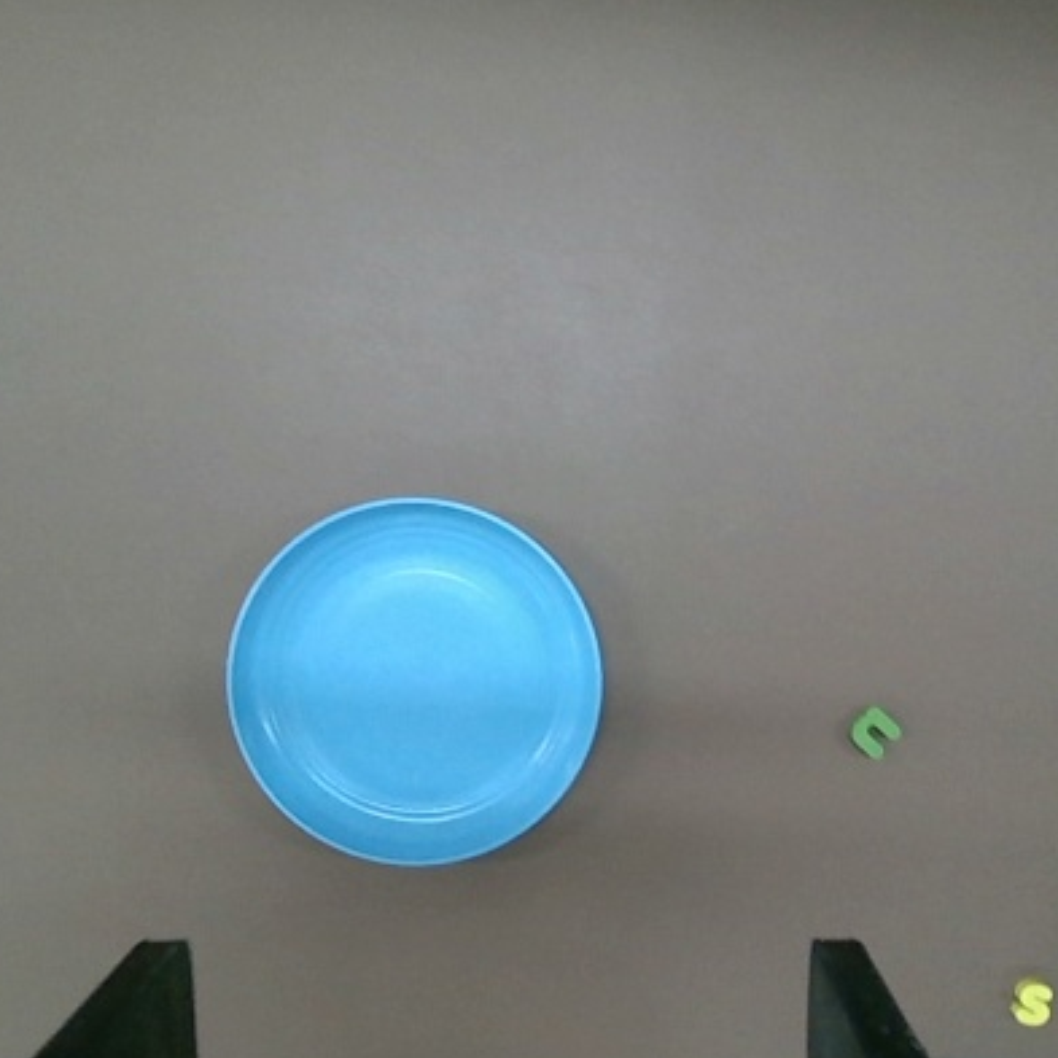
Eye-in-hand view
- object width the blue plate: 19.9 centimeters.
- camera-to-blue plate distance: 57.2 centimeters.
